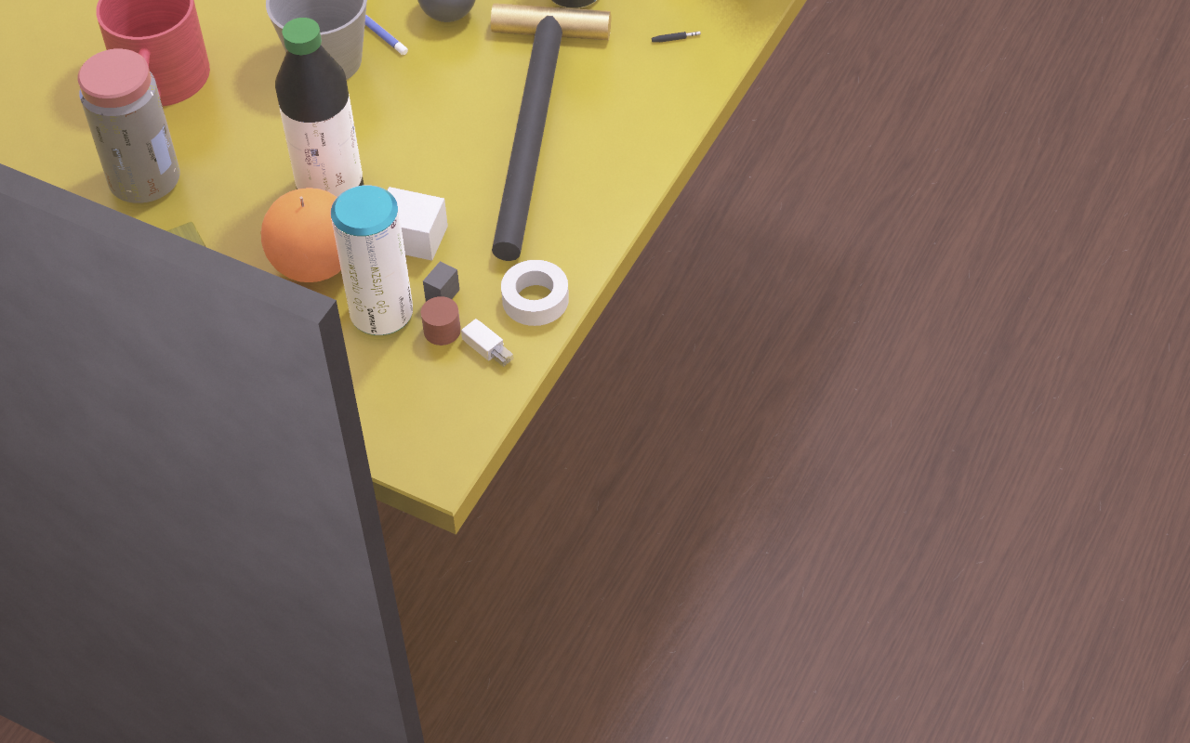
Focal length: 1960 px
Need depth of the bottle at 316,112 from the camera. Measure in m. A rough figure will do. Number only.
1.6
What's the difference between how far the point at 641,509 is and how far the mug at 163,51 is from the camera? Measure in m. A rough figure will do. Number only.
0.5
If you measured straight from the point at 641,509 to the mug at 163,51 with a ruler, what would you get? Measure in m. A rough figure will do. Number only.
0.8
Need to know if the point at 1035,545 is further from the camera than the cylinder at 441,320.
Yes
